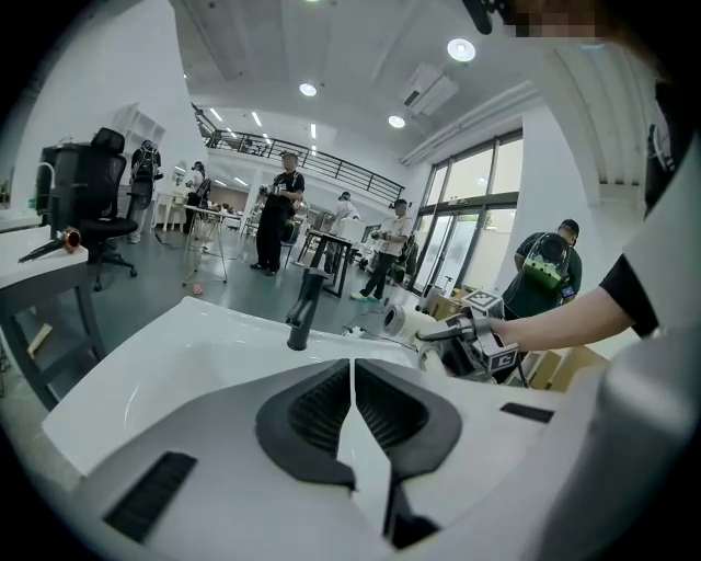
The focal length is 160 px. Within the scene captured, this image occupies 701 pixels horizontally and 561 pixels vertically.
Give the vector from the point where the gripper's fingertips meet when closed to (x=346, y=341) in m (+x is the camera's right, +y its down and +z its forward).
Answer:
(-0.013, 0.109, 0.307)

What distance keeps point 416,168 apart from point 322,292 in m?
6.03

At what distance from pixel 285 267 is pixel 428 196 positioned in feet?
16.57

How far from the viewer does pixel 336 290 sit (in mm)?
2255

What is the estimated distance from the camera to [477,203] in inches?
112.26

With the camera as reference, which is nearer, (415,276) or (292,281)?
(292,281)

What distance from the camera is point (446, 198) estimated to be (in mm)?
3994

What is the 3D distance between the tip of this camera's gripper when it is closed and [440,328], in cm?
23.8

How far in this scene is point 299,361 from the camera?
312 mm

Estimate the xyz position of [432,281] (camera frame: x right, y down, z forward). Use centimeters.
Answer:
(205.4, 3.8, 380.5)

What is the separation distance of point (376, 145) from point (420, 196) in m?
2.55

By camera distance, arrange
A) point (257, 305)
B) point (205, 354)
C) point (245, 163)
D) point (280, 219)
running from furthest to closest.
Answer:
point (245, 163) → point (280, 219) → point (257, 305) → point (205, 354)

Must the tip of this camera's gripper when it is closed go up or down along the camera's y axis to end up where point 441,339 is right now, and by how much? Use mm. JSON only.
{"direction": "down", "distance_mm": 58}

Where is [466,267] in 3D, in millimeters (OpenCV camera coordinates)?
(2411, -239, 2971)

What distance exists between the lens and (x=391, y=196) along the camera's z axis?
5.48 m

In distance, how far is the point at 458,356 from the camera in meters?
0.26

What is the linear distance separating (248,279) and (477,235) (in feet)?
13.26

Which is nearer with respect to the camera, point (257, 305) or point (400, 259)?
point (257, 305)

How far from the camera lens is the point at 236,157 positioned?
4287 millimetres

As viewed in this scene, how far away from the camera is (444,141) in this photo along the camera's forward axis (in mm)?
3613

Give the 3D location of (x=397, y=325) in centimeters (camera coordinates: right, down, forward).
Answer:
(9.7, 9.4, 31.8)

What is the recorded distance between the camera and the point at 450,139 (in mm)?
3367

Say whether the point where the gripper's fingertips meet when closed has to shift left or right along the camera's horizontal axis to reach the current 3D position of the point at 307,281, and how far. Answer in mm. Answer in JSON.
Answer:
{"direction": "left", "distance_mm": 84}

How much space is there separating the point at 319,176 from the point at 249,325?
19.232 feet

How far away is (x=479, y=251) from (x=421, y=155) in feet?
13.27

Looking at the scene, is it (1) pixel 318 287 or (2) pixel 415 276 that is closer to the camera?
(1) pixel 318 287

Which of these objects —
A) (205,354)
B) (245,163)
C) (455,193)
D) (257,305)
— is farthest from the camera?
(245,163)
